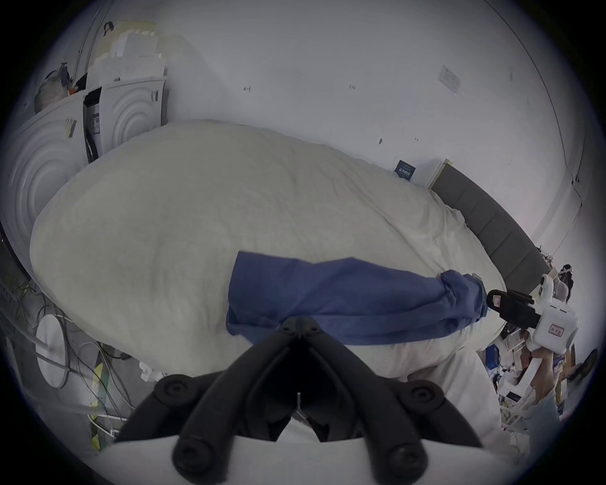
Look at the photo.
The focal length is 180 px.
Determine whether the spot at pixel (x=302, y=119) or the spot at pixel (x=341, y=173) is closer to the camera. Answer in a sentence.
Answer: Of the spot at pixel (x=341, y=173) and the spot at pixel (x=302, y=119), the one nearer the lens is the spot at pixel (x=341, y=173).
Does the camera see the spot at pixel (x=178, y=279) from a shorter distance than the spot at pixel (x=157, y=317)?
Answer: no
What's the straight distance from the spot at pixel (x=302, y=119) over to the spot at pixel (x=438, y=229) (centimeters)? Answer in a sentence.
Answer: A string stretched from the spot at pixel (x=302, y=119) to the spot at pixel (x=438, y=229) would measure 101.4 cm.
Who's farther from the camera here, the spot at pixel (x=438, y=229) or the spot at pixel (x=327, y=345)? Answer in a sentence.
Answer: Seen from the camera, of the spot at pixel (x=438, y=229) and the spot at pixel (x=327, y=345) the further one is the spot at pixel (x=438, y=229).
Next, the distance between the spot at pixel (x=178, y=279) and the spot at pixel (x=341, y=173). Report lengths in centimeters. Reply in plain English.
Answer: Straight-line distance, the spot at pixel (x=178, y=279) to the spot at pixel (x=341, y=173): 68.1 cm.
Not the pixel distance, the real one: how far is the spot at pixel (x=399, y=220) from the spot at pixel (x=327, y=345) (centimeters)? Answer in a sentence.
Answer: In the real scene, the spot at pixel (x=399, y=220) and the spot at pixel (x=327, y=345) are separated by 58.9 cm, point to point.
